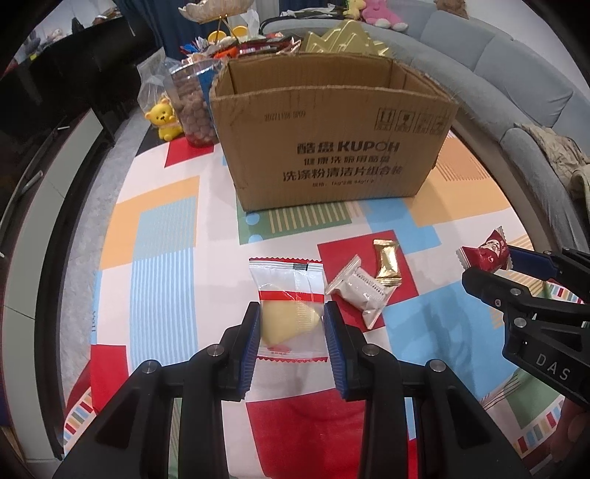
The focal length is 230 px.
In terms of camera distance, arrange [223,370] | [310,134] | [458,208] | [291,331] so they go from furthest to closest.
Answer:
[458,208] → [310,134] → [291,331] → [223,370]

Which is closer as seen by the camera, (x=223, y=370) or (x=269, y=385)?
(x=223, y=370)

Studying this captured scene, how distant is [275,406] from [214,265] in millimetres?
165

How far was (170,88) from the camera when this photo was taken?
0.24 m

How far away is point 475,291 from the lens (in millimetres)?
107

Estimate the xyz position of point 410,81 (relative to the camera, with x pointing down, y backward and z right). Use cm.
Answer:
(-21.6, -20.0, 15.0)

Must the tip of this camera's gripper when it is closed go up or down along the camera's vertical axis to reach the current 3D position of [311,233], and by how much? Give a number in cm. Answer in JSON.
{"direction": "up", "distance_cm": 5.4}

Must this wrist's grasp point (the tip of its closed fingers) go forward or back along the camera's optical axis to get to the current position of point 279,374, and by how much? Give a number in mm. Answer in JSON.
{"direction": "forward", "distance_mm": 60}

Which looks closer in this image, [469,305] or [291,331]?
[291,331]

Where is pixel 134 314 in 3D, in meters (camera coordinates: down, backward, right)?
(0.078, -0.221, -0.194)

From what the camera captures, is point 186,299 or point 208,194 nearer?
point 186,299

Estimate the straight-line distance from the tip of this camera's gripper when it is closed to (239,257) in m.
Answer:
0.13

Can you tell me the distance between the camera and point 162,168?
33.0cm

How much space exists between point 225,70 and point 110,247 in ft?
0.97

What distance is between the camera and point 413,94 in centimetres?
13.6

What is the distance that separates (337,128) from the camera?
17.2 cm

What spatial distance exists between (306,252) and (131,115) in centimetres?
219.1

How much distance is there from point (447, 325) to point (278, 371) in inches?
7.36

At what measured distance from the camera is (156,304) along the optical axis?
0.742 ft

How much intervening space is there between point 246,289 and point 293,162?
13.7cm

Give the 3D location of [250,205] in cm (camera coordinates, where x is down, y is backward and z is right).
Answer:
(-5.2, -25.5, -4.8)

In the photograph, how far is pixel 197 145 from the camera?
0.34 m

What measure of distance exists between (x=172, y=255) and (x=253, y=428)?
21.8 centimetres

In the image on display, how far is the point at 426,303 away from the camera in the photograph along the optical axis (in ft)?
0.69

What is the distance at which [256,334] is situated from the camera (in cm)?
9.9

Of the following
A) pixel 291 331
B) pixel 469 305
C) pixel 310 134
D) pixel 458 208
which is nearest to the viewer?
pixel 291 331

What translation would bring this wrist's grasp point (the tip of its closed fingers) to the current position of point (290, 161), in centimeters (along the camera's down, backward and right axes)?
(-11.9, -7.2, -0.2)
